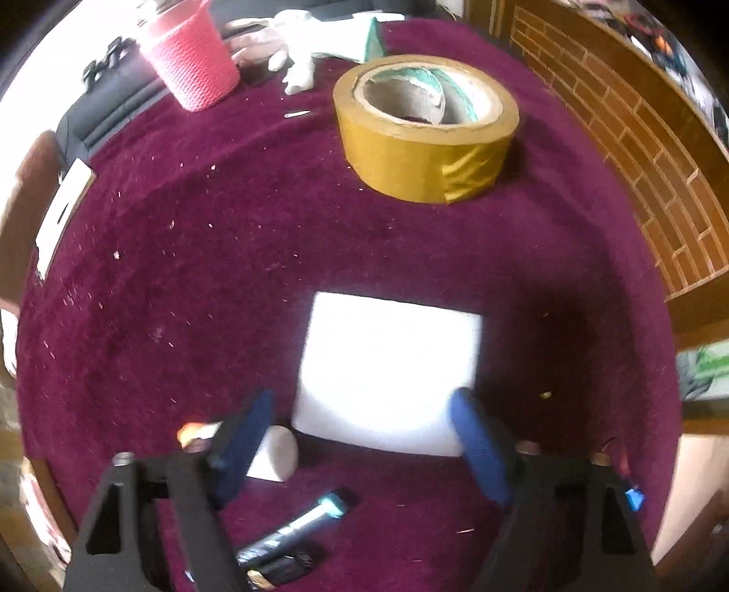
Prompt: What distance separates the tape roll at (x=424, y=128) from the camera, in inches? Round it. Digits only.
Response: 4

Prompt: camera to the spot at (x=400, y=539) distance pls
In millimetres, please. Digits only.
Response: 116

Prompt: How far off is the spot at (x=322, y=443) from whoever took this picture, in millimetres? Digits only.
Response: 135

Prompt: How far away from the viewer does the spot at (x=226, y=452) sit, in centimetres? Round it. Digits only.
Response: 7

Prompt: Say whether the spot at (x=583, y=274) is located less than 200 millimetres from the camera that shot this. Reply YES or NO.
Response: YES.

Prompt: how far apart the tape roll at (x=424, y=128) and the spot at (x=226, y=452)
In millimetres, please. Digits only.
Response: 157

